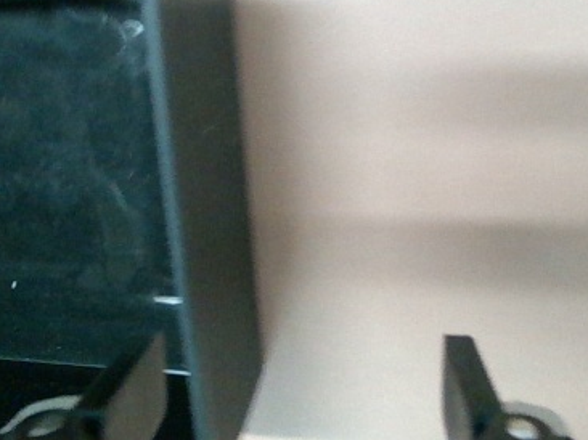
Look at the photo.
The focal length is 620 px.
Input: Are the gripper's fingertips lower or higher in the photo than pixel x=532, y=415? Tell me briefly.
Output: In the photo, the gripper's fingertips appear higher than pixel x=532, y=415.
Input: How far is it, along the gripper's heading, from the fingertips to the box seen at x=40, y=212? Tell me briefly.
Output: Something like 6.9 inches.
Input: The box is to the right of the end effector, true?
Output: no
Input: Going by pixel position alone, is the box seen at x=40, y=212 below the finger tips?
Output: No.
